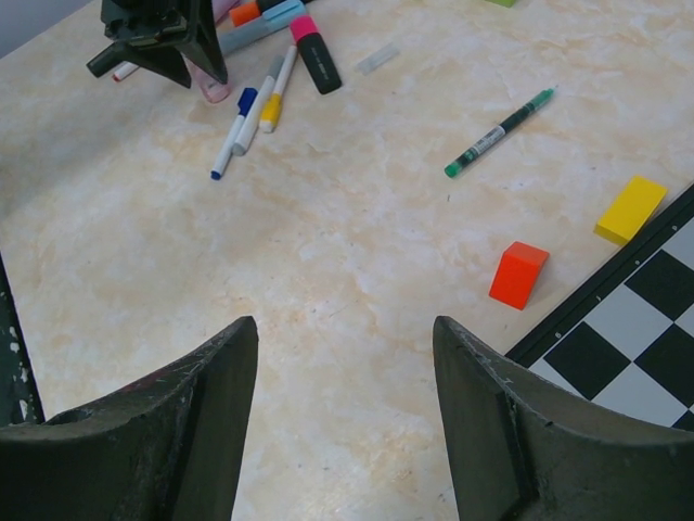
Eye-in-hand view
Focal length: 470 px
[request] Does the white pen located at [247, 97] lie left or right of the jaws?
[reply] left
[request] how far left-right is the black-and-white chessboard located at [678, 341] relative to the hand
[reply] right by 19.1 centimetres
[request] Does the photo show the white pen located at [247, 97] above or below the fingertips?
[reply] above
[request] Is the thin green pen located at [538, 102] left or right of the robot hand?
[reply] right
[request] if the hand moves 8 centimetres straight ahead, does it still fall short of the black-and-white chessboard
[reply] no
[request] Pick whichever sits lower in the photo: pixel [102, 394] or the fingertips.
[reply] pixel [102, 394]
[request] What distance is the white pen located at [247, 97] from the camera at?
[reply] 46.0 centimetres
